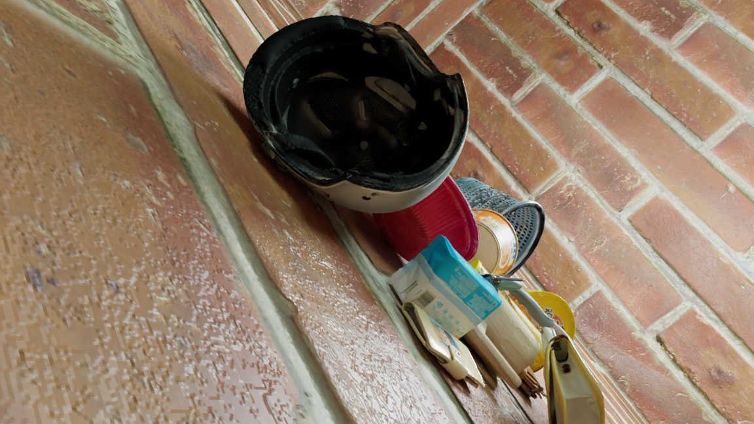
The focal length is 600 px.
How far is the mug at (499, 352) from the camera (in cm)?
84.4
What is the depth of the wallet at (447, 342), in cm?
70.2
